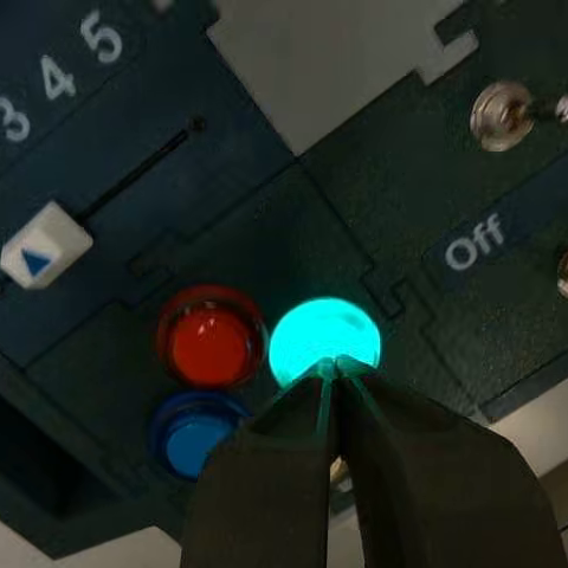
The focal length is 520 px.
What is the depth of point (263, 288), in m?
0.147
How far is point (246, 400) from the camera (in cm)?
16.1
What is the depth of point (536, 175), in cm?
14.2
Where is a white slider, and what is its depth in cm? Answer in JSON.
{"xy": [44, 244], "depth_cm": 12.3}
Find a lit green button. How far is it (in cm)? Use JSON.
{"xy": [322, 335], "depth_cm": 14.7}
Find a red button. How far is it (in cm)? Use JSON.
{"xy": [210, 342], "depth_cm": 14.3}
